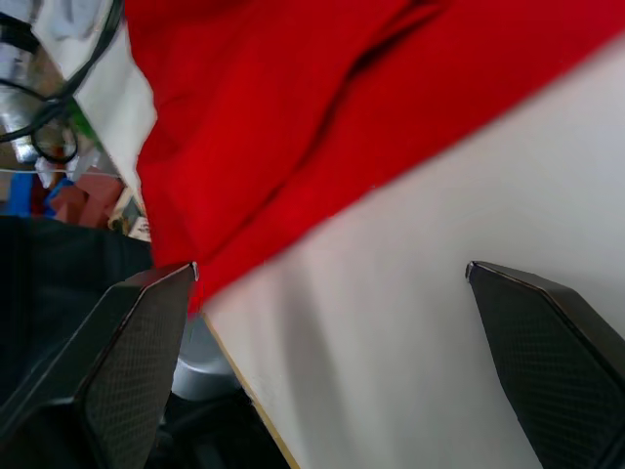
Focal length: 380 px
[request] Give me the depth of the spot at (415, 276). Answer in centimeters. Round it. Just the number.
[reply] 12
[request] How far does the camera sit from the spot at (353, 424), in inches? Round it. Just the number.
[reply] 5
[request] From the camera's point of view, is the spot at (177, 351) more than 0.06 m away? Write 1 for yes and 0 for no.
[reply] 1
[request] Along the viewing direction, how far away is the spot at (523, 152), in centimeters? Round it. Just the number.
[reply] 10
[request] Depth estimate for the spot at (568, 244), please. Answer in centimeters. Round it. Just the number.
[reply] 9
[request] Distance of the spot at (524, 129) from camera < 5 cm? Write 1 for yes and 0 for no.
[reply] 0
